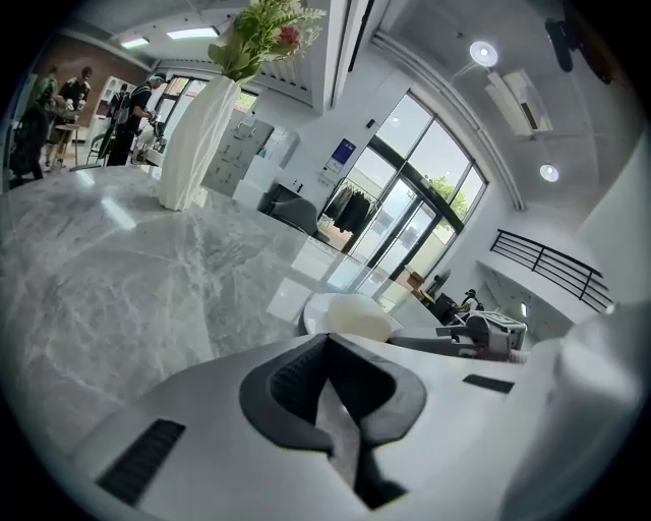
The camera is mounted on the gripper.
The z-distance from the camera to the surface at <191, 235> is 0.17 m.
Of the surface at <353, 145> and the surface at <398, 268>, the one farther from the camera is the surface at <398, 268>.
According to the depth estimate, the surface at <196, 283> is 0.13 m from the camera.
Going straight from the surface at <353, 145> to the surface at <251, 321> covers 3.38 m.
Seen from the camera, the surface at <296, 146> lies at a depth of 2.46 m.
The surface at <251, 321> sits 0.14 m from the camera.
